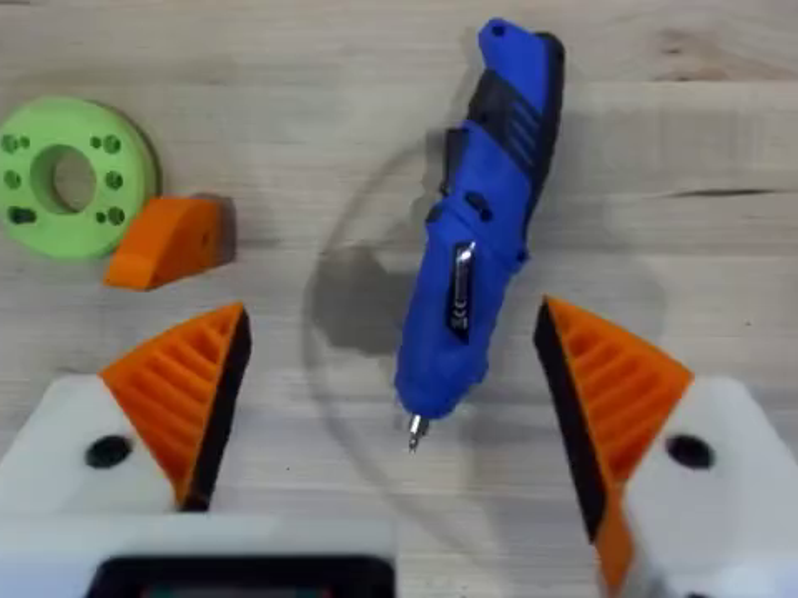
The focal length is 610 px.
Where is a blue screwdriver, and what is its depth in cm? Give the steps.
Pixel: (476, 291)
Edges: (426, 226), (526, 250)
Apparent span = √((526 - 426)² + (250 - 226)²) = 103 px
Physical span ≈ 5.2 cm
Depth = focal length · physical span / apparent span = 610 · 5.2 / 103 = 30.8 cm
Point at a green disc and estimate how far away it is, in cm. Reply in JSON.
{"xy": [68, 175], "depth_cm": 34.9}
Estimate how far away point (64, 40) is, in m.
0.34
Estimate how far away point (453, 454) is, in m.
0.36
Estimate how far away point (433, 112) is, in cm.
33.3
